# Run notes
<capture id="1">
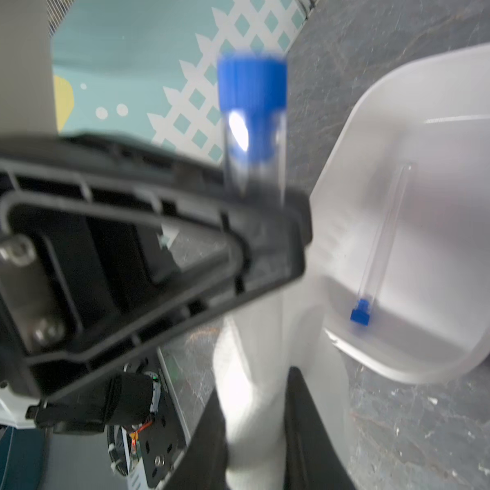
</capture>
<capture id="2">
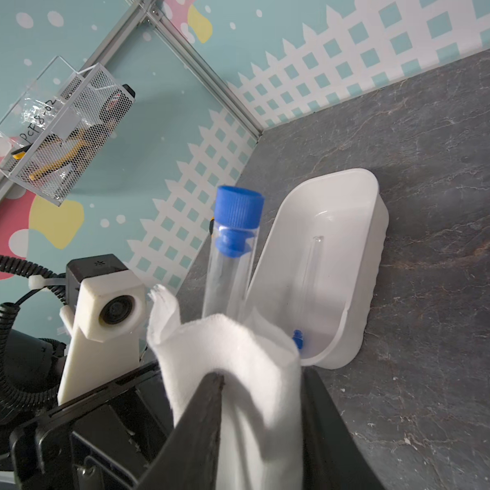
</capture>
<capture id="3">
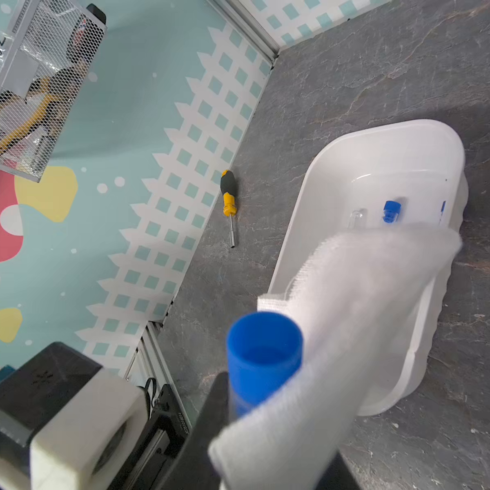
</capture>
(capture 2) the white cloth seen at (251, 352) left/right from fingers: left by 0.2 centimetres
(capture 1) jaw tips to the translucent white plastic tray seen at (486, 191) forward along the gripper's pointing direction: 16.4 centimetres
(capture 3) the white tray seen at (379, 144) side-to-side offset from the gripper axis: right by 13.0 centimetres
